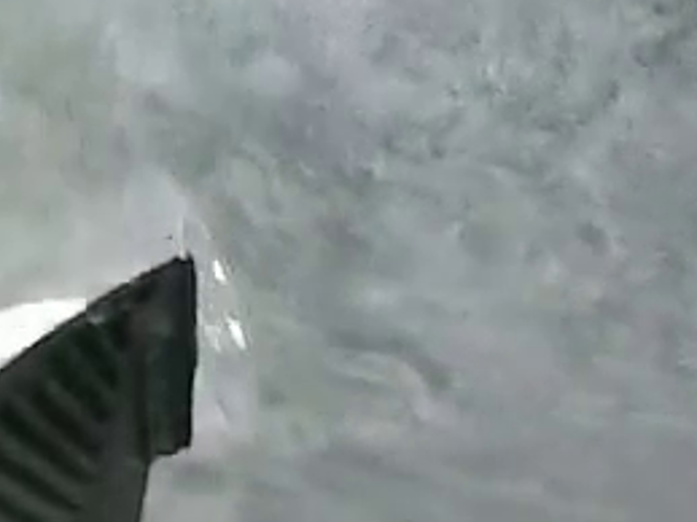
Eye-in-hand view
Operator: Is point <569, 254> less than 20 inches away from where the picture was taken? Yes or no?
Robot: Yes
Operator: Please report the distance between the lens and point <695, 517>. A rough figure will do.
Robot: 9 inches, roughly.
Operator: Compute the depth of point <343, 248> in camera coordinates. A rough figure will do.
Robot: It's roughly 8 inches from the lens.
Operator: Work out how far point <143, 160> is from the camera's viewpoint. A rough figure will do.
Robot: Estimated at 8 inches.
Operator: Is distance camera to point <644, 318> smaller than 5 inches? Yes or no?
Robot: No
Operator: From the camera, how far is point <464, 47>? A rough figure will do.
Robot: Roughly 8 inches.
Operator: What's the distance to point <257, 353> from the camera position? A rough figure will do.
Robot: It's 8 inches away.
Operator: What is the direct line distance between point <343, 248> and point <257, 353>? A rough figure will do.
Robot: About 1 inch apart.
